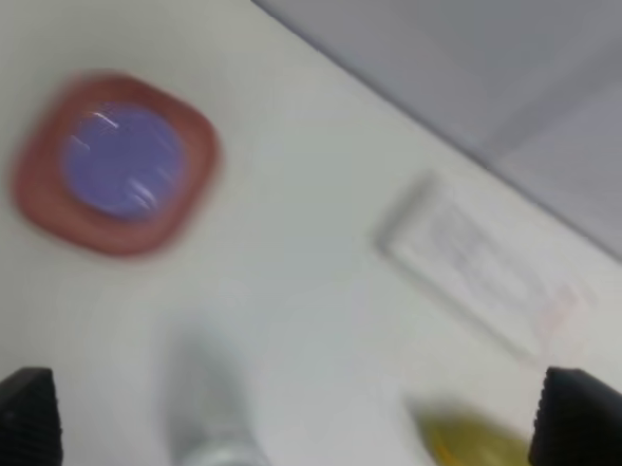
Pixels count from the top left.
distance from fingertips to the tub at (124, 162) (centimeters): 36.8
